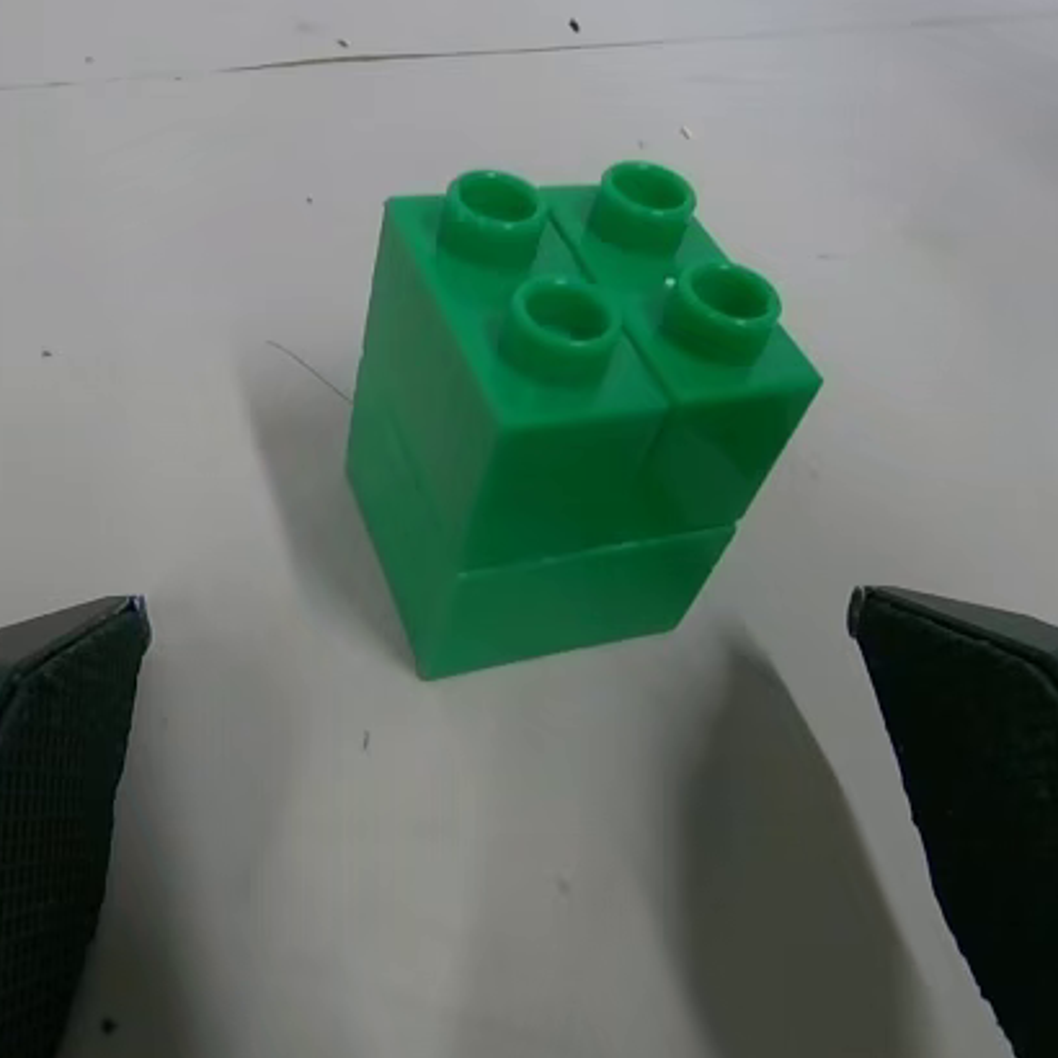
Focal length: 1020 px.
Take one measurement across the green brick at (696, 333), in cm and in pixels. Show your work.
Real size ≈ 3.5 cm
Endpoints: (641, 163), (751, 499)
Size in the image = √((751 − 641)² + (499 − 163)²) = 354 px
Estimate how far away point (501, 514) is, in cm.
8.7
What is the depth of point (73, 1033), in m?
0.08
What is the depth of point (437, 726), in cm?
10.1
